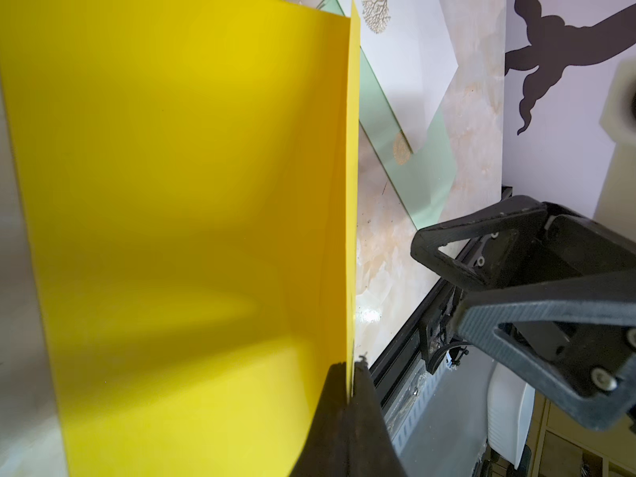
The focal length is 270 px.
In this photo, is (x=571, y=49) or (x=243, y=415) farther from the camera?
(x=571, y=49)

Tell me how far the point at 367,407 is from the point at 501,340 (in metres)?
0.067

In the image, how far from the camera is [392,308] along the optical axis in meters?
0.250

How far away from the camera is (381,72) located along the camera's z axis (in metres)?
0.188

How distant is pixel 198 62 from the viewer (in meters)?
0.097

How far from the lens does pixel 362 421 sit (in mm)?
68

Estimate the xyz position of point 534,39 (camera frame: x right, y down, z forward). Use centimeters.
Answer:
(37.7, -32.5, 41.6)

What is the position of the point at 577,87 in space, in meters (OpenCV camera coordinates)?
(0.441, -0.241, 0.401)

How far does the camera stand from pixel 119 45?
3.53 inches

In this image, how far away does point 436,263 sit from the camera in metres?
0.155

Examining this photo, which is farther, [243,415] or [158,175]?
[243,415]

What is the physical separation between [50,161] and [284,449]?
156mm

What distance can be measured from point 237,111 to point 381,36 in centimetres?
14.0

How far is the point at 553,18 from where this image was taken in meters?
0.389

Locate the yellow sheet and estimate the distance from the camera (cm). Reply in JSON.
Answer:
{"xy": [187, 206], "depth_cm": 10.8}

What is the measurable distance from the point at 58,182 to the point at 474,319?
14.7 centimetres

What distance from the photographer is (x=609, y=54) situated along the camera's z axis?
14.16 inches

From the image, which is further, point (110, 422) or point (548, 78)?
point (548, 78)
